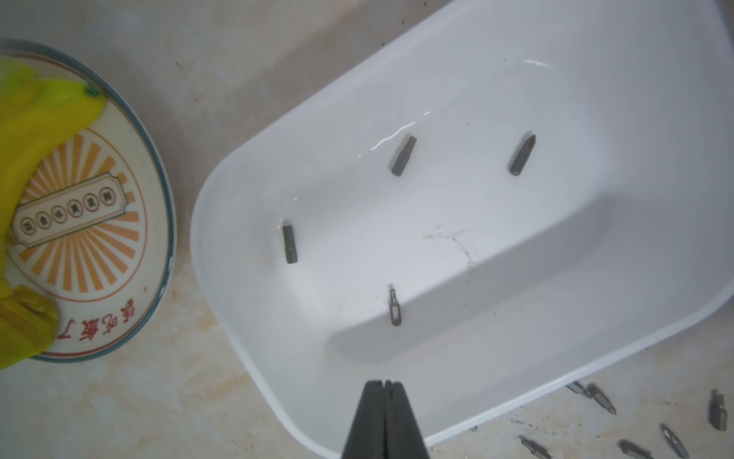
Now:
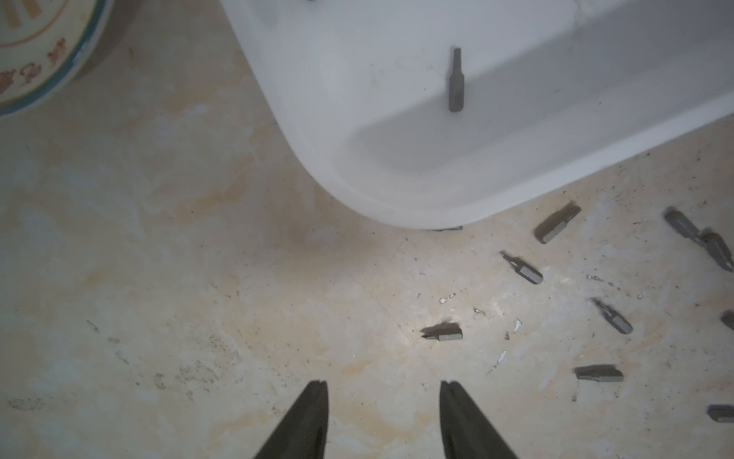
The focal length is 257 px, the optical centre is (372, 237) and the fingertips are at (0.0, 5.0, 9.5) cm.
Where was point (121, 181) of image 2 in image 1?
[166, 374]
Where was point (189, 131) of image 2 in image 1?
[214, 339]
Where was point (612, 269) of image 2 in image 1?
[529, 414]
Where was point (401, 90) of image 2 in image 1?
[358, 312]
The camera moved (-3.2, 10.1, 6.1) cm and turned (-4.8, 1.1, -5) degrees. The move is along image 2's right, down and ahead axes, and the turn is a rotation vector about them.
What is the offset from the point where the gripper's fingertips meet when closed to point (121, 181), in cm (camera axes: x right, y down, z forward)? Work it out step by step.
In image 1: (166, 374)
Lens distortion: small, but non-square pixels can throw off triangulation
Estimated depth ≈ 15.0 cm
Right of the camera ≈ -14.7 cm
Down from the camera ≈ -3.1 cm
Offset = (right, down, depth) - fingertips = (-14.7, -3.1, 15.0) - (0.0, 5.0, 9.5) = (-14.7, -8.1, 5.5) cm
If I closed now, would that point be between the fingertips? no
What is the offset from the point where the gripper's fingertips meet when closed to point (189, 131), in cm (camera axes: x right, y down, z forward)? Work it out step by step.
In image 1: (214, 339)
Lens distortion: small, but non-square pixels can throw off triangulation
Estimated depth ≈ 14.1 cm
Right of the camera ≈ -10.1 cm
Down from the camera ≈ -5.5 cm
Offset = (right, down, depth) - fingertips = (-10.1, -5.5, 14.1) - (0.0, 5.0, 9.5) = (-10.1, -10.5, 4.6) cm
If I closed now, would that point be between the fingertips? no
